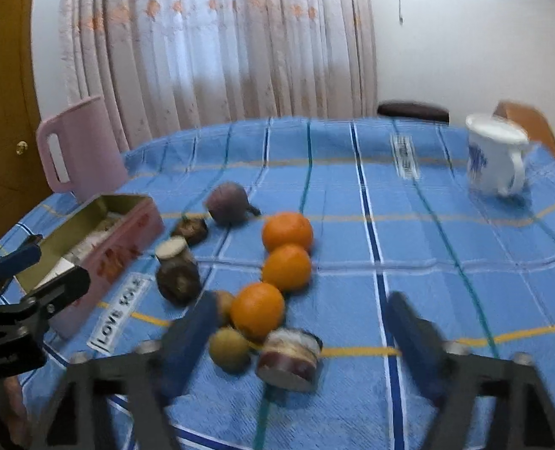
Relative to the camera, pixel (496, 190) sits at a depth of 26.5cm.
Comparing pixel (227, 252) and pixel (194, 350), the smaller distance from the camera belongs to pixel (194, 350).
The z-distance from the camera to pixel (196, 115) is 119.6cm.
Of pixel (478, 67) and pixel (503, 308), the one nearer the lens is pixel (503, 308).
Pixel (469, 210) has a depth from the camera of 25.4cm.
